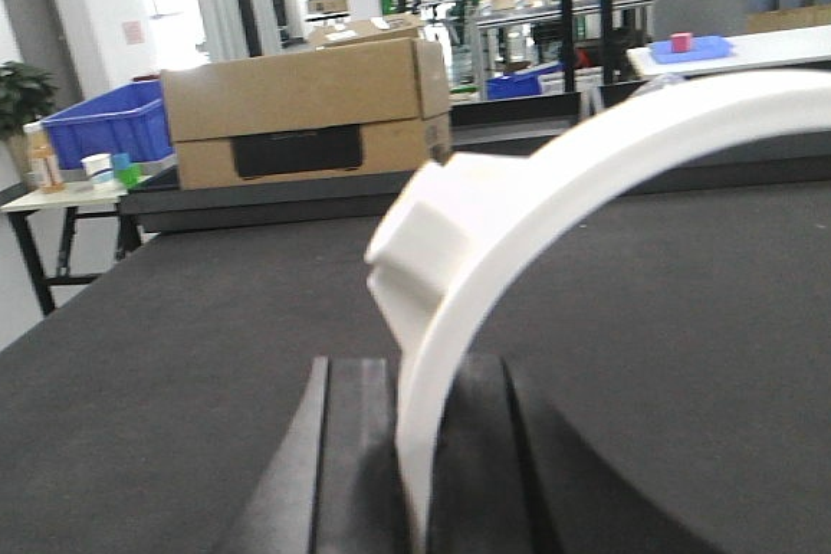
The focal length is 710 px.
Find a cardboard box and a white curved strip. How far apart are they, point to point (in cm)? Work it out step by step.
Cardboard box: at (358, 108), depth ≈ 116.5 cm
White curved strip: at (508, 213), depth ≈ 8.4 cm
Gap in the image plane ≈ 20.7 cm
Depth gap = 116.5 − 8.4 = 108.1 cm
Distance = √(gap in the image plane² + depth gap²) = √(20.7² + 108.1²) = 110.1 cm
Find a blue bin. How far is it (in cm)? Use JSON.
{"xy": [124, 120], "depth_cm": 186.0}
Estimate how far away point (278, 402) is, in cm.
72.4
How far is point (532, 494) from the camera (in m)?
0.078
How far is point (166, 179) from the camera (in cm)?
145.3
